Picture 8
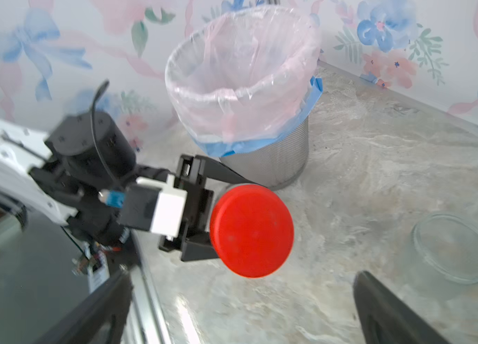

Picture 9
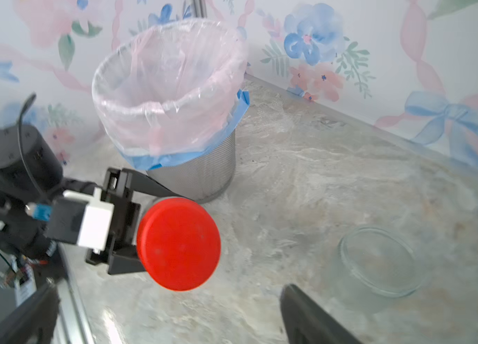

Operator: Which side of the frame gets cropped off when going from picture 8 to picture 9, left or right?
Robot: Left.
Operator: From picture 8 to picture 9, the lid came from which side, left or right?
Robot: Right.
